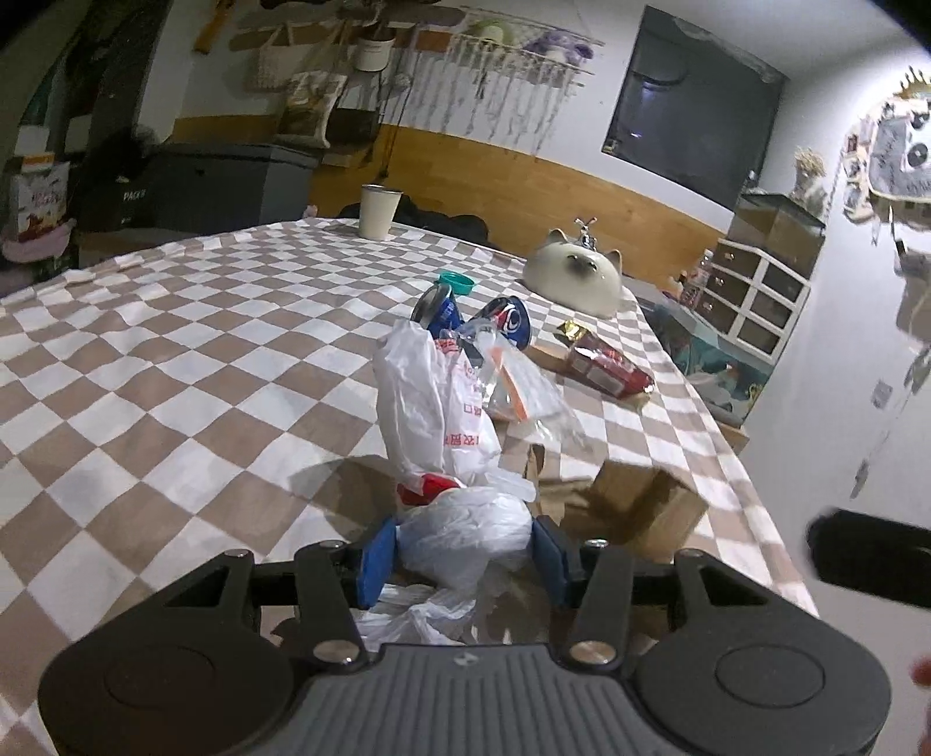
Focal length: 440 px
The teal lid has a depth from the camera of 58.5cm.
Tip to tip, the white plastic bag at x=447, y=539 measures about 4.2cm.
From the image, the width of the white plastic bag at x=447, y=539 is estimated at 2.8cm.
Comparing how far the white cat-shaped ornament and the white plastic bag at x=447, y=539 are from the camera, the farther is the white cat-shaped ornament.
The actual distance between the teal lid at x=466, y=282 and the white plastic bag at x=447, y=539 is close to 51.3cm.
